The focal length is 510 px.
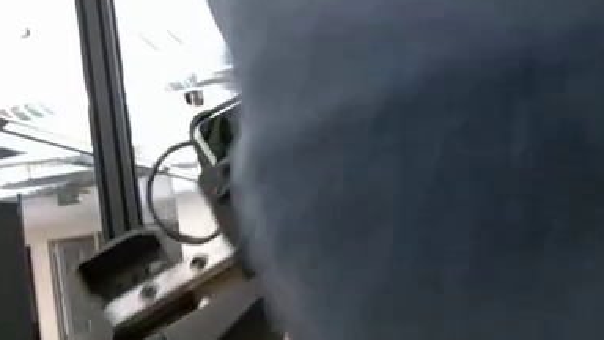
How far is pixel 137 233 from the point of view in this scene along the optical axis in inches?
8.39

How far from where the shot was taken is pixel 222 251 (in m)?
0.195

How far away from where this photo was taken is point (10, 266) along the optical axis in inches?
112.98

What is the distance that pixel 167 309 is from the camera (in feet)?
0.618

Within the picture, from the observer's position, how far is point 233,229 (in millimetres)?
188

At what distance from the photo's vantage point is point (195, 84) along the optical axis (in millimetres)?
4588

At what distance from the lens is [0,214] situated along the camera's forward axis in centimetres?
292.0

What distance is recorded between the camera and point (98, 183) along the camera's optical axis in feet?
2.019

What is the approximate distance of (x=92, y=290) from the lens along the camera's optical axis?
0.202 m

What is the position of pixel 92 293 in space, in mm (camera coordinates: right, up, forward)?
(-78, -47, 201)
